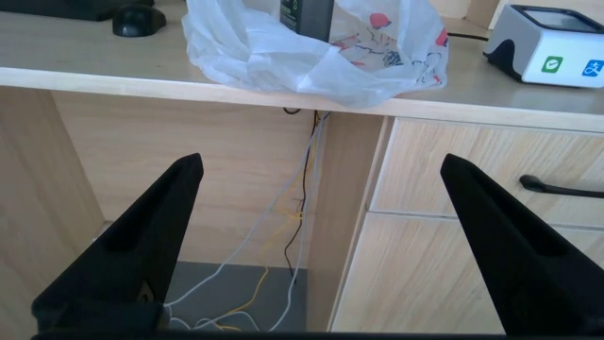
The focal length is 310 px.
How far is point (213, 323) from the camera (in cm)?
104.7
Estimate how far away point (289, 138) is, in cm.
84.6
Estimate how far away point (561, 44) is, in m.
0.325
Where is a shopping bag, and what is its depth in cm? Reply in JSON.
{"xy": [312, 52], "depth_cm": 20.0}
